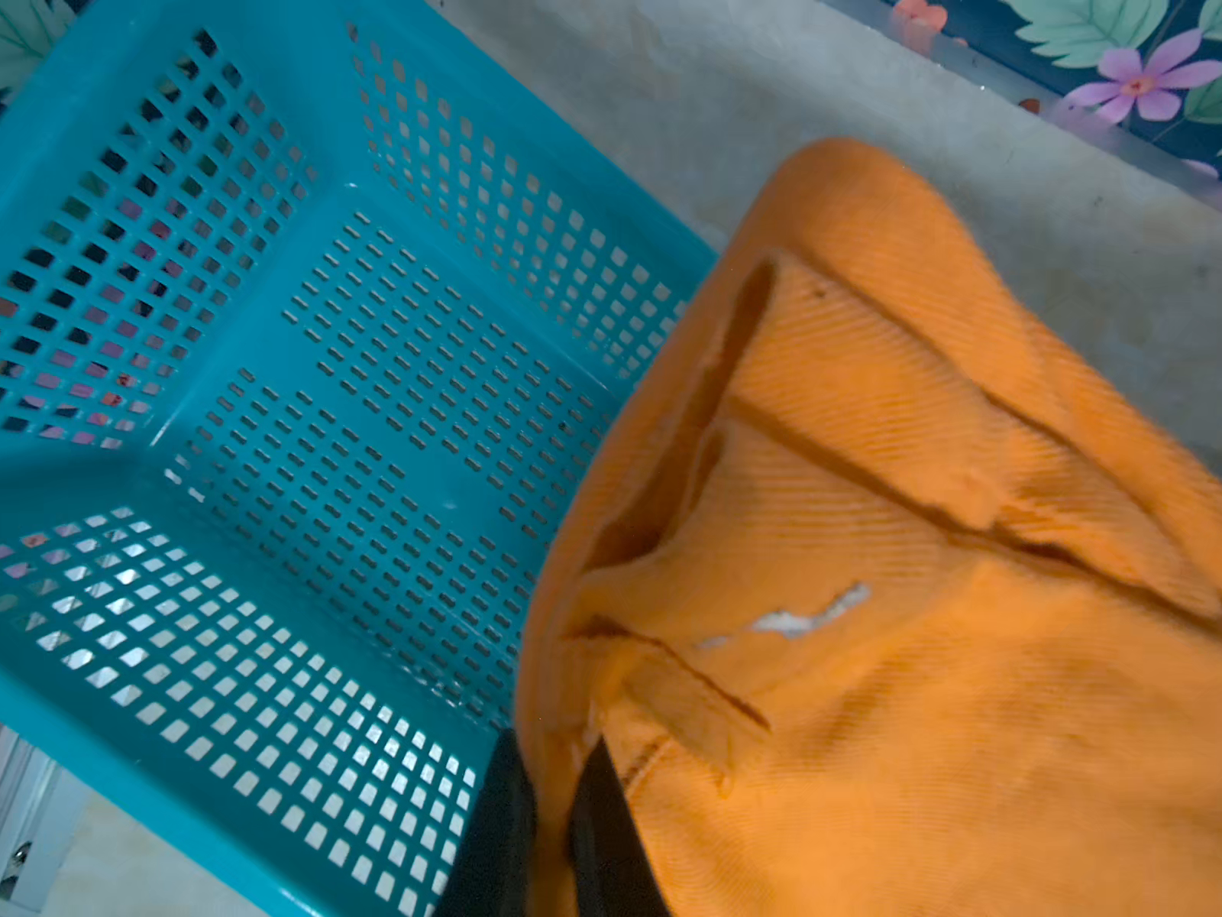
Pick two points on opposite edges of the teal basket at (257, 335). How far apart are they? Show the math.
Physical size: about 26.1 cm
Edge pixels: (43, 748), (522, 88)
Size in pixels = sqrt((522 - 43)^2 + (748 - 88)^2) = 816 px
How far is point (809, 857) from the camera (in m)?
0.125
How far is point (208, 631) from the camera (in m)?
0.235
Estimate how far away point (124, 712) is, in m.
0.179
